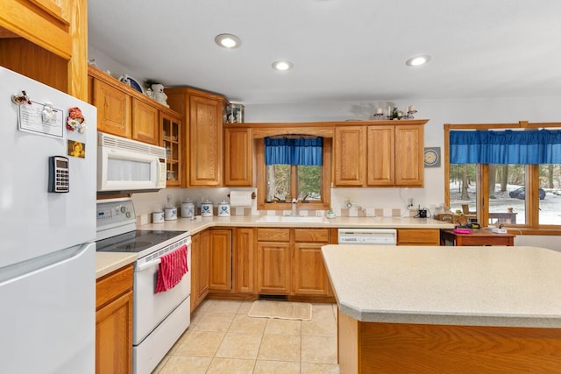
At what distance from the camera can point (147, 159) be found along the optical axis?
2.12 m

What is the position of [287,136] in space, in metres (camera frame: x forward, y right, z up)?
(3.37, 0.09, 0.67)

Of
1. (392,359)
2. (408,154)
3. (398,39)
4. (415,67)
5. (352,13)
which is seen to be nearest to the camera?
(392,359)

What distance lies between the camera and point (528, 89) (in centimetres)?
305

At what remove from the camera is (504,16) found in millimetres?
1715

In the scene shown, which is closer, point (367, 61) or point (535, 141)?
point (367, 61)

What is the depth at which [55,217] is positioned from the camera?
3.06 ft

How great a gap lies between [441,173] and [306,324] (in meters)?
2.55

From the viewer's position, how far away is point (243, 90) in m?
3.05

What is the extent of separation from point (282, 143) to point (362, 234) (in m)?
1.56

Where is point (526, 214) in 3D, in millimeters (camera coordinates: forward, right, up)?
(3355, 3217, -356)

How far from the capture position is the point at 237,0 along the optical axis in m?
1.58

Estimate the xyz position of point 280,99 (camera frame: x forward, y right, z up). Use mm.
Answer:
(3363, -6, 1149)

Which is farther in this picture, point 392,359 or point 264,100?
point 264,100

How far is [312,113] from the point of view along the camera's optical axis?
3.48 m

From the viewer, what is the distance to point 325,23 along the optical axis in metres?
1.79

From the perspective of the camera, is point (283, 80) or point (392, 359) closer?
point (392, 359)

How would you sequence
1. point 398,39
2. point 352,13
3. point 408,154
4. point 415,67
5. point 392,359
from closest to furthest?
point 392,359, point 352,13, point 398,39, point 415,67, point 408,154

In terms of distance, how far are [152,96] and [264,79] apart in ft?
3.83

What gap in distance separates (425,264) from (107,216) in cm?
223

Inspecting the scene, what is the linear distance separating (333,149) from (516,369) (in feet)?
8.31

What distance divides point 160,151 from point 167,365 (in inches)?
67.9

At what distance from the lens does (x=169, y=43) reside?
2.05m
